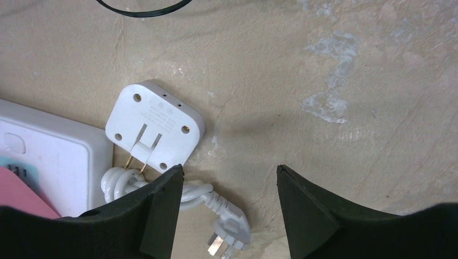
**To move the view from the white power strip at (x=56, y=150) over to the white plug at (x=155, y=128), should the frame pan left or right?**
Right.

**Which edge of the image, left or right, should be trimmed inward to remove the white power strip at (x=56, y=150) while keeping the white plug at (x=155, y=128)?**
Left.

